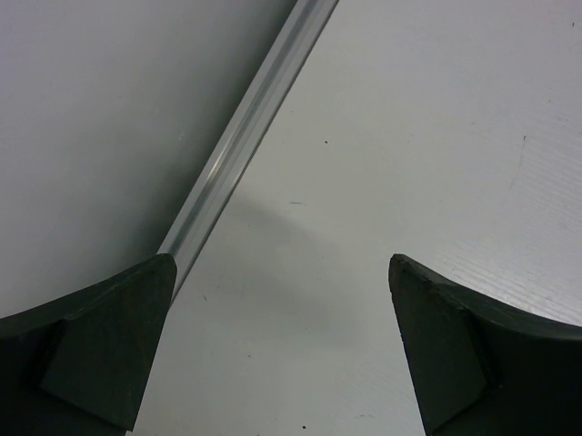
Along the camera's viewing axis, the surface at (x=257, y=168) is 29.2 cm out.
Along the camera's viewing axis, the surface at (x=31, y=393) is 7.0 cm out.
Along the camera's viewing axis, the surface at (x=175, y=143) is 35.8 cm out.
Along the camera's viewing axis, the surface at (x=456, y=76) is 27.1 cm out.
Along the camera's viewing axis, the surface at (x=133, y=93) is 29.3 cm out.
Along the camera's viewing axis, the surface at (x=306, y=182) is 28.2 cm out.
